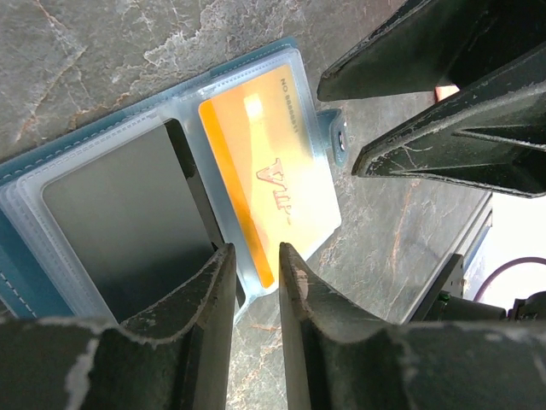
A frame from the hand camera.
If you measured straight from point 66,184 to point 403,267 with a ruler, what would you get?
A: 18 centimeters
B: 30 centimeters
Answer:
B
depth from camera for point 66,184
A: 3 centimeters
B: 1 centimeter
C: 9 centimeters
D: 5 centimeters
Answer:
C
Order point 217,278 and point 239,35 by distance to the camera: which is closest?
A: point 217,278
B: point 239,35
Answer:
A
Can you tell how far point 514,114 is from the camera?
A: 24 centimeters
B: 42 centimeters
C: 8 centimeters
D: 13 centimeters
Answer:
D
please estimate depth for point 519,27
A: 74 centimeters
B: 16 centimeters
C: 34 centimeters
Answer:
B
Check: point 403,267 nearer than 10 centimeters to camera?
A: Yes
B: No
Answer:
B
